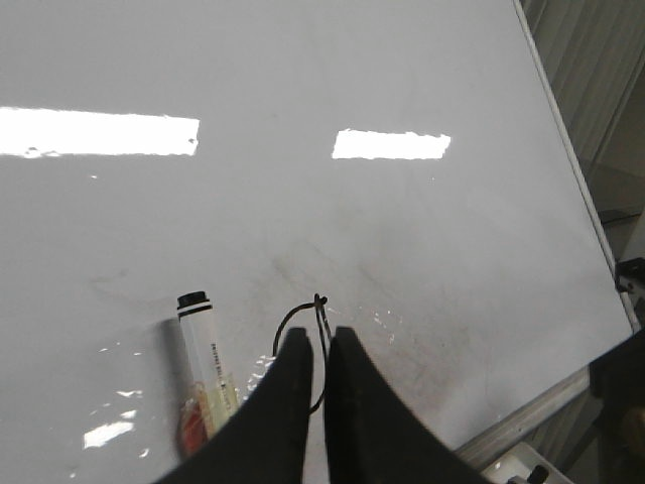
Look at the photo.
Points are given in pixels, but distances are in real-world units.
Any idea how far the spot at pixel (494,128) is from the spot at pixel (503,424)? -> 306 mm
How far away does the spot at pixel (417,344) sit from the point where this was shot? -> 358 mm
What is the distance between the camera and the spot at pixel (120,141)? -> 250 mm
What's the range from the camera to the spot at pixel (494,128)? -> 548 mm
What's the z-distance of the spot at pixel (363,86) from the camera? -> 405 mm
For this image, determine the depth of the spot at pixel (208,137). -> 286 mm
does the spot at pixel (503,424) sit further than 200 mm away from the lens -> Yes
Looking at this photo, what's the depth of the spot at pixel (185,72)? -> 287 mm
